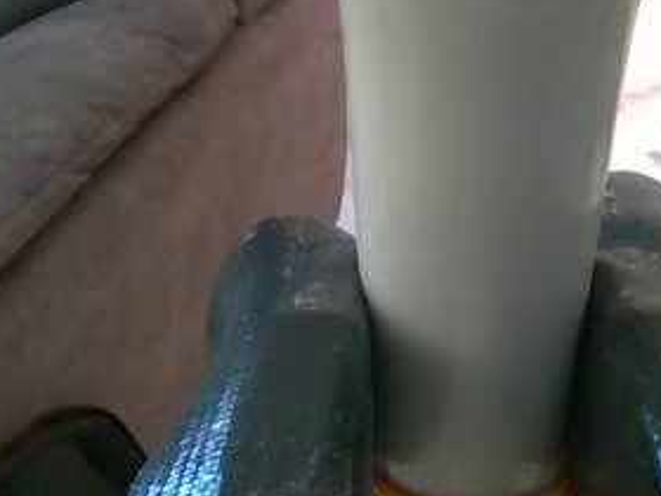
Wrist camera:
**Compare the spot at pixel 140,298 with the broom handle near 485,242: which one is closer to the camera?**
broom handle near 485,242

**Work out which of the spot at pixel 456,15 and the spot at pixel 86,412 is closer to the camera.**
spot at pixel 456,15

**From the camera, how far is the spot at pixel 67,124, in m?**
0.773

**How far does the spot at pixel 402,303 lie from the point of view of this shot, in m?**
0.079

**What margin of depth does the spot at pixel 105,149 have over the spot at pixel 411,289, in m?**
0.717

